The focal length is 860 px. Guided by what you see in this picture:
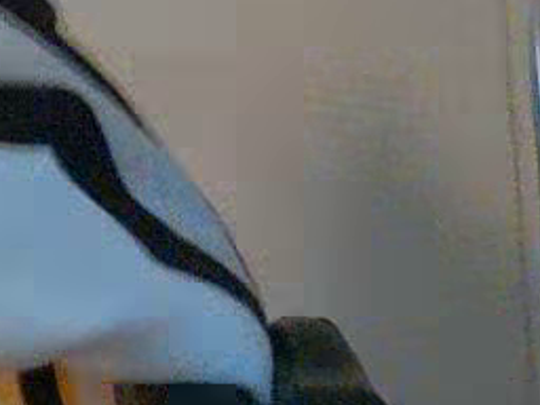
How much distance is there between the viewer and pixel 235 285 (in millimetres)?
82

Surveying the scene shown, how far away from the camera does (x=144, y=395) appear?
7.5 cm

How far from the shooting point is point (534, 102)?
2.627 ft

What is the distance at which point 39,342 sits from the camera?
71 millimetres

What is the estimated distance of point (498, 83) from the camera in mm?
796

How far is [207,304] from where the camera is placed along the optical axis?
3.01 inches

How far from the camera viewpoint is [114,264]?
0.071m
